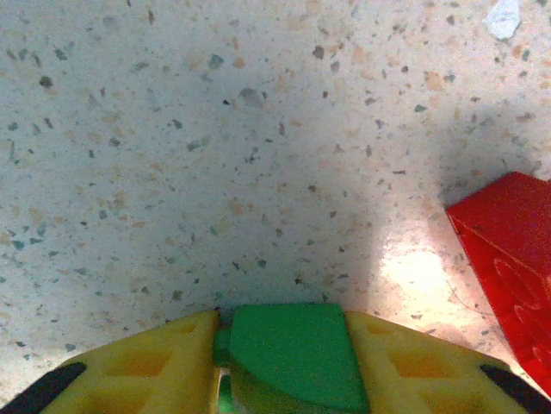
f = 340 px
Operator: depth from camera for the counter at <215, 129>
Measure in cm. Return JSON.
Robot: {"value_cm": 7}
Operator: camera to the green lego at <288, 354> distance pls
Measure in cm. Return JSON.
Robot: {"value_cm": 7}
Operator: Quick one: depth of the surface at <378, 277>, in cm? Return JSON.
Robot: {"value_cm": 9}
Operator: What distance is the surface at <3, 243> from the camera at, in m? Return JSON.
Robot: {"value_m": 0.08}
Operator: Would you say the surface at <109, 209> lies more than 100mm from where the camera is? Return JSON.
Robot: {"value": false}
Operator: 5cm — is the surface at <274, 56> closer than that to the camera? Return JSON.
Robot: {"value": false}
